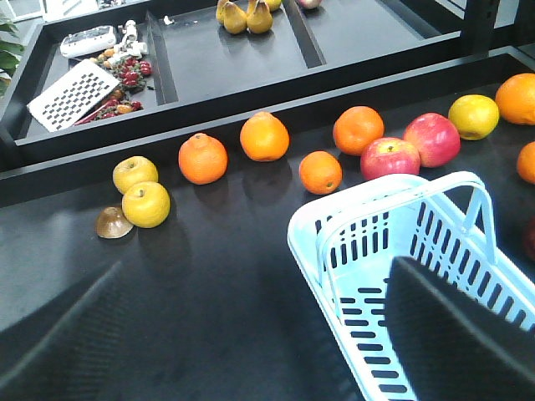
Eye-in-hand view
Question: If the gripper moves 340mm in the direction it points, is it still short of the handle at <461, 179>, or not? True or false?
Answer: False.

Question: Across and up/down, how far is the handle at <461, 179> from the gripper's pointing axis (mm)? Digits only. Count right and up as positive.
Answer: 193, -67

